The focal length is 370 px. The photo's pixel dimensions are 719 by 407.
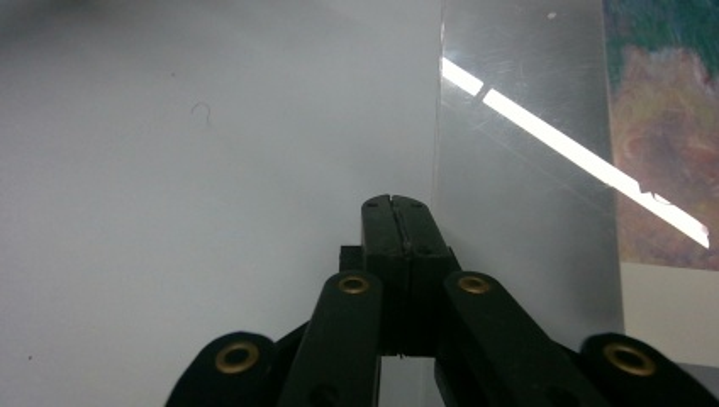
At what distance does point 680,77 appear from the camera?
0.157 meters

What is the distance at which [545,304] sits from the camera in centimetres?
10.1

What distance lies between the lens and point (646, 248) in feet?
0.411

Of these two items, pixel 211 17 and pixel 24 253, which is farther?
pixel 211 17

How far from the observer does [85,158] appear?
0.492ft

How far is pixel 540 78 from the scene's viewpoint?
16.1 cm

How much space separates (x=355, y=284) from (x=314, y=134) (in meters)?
0.090

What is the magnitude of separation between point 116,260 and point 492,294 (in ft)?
0.415

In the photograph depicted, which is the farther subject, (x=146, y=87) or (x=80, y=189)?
(x=146, y=87)

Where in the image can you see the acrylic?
(524, 221)

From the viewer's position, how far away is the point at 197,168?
0.476 ft

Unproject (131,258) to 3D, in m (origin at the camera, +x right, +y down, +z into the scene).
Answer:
(-0.080, 0.020, 0.129)

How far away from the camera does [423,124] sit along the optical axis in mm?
150

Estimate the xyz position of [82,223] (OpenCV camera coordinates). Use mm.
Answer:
(-103, 7, 137)

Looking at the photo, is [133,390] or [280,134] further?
[280,134]

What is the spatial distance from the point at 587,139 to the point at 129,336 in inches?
7.14

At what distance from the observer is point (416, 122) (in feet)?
0.494

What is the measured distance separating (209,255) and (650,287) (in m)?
0.144
